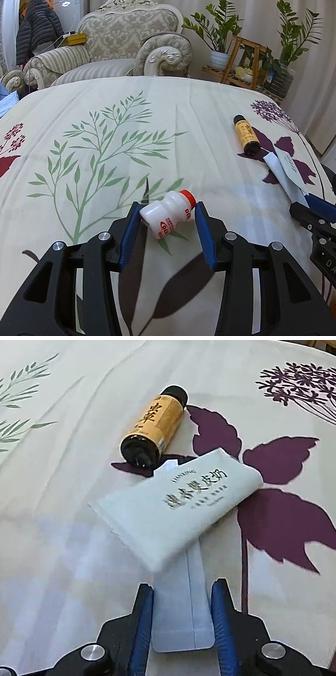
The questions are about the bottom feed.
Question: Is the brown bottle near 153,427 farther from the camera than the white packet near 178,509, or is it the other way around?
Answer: That's the brown bottle.

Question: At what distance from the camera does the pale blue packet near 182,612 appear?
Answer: I'd say 4.4 in.

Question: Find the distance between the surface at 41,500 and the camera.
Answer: The camera is 6.7 in from the surface at 41,500.

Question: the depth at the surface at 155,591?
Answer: Looks like 4.6 in.

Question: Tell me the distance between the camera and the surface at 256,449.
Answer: The depth is 7.4 in.

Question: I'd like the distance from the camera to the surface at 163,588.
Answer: 4.6 in from the camera.

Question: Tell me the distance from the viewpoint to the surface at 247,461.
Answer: 7.2 in, roughly.

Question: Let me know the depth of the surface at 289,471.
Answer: About 6.8 in.

